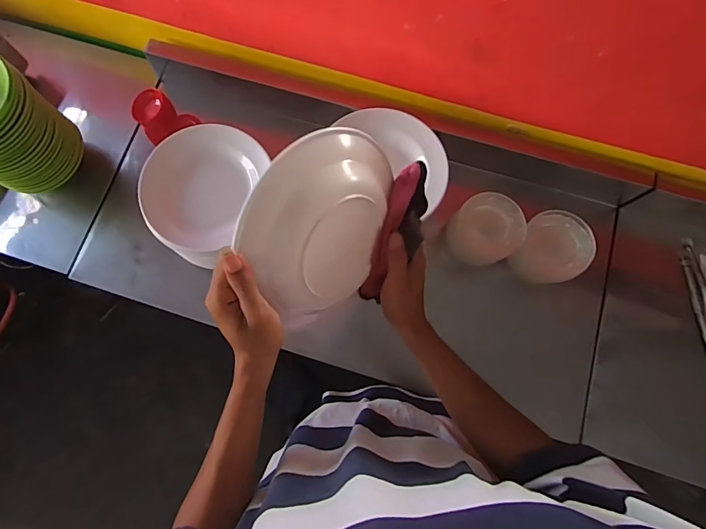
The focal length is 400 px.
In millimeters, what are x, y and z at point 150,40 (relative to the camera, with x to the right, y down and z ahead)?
(-417, -461, 776)

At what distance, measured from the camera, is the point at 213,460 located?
38.2cm

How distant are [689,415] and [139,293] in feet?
3.616

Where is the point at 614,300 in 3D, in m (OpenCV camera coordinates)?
(0.556, 0.077, 0.912)

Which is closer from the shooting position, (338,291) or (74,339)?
(338,291)

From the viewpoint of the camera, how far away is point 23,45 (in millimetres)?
901

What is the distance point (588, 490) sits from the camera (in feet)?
1.251

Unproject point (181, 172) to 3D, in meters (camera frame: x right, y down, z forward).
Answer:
(-0.302, -0.161, 0.667)

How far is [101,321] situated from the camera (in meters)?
1.406

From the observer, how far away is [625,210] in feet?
2.860

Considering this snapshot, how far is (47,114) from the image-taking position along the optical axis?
650 mm

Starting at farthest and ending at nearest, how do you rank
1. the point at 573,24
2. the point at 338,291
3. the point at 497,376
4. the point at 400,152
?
1. the point at 497,376
2. the point at 400,152
3. the point at 573,24
4. the point at 338,291

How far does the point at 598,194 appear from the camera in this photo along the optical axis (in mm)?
868

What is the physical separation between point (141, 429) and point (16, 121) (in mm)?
1301

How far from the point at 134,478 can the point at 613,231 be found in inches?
69.25

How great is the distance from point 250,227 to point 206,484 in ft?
0.865

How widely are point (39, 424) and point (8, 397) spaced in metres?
0.157

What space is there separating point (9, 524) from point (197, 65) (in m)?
1.738

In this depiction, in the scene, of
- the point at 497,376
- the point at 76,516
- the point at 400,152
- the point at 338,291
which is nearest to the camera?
the point at 338,291

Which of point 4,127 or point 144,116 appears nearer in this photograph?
point 4,127

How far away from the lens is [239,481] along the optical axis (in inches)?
16.27

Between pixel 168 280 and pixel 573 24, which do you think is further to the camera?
pixel 168 280

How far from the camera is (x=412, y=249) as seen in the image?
45.3 cm
